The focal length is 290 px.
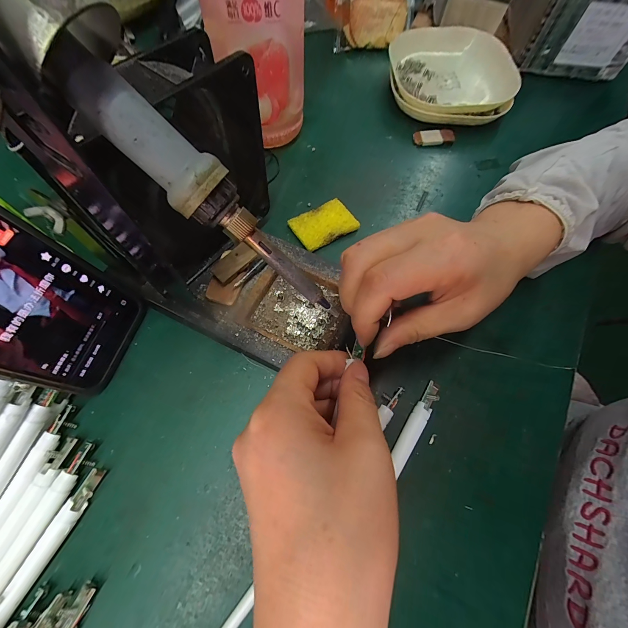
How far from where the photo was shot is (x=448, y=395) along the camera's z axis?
0.708 feet

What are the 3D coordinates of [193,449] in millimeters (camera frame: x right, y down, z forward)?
(-82, 92, 195)

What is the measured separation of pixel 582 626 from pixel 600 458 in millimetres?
109

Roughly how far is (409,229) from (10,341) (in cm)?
22.6

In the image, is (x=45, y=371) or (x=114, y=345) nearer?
(x=45, y=371)

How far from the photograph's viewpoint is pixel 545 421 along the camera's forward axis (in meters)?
0.21

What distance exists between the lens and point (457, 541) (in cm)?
18.0

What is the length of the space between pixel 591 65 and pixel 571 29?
0.182 ft

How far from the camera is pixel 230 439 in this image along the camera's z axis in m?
0.20

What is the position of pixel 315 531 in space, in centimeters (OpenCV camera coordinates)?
(0.1, 7.5, 9.9)

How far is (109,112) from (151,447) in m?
0.19

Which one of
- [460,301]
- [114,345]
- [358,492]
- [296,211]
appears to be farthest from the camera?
[296,211]

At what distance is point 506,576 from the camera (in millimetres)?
173

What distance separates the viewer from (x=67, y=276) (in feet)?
0.58

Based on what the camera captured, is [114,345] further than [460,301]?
Yes

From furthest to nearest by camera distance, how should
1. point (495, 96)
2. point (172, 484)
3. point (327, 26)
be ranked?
point (327, 26) > point (495, 96) > point (172, 484)

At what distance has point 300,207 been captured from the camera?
281 millimetres

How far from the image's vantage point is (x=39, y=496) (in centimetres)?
17.1

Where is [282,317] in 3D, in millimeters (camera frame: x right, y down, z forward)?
(-25, 3, 231)

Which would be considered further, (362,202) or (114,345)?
(362,202)

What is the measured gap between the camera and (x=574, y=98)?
40.7 cm

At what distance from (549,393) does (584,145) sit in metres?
0.20

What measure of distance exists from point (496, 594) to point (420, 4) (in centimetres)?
69.9
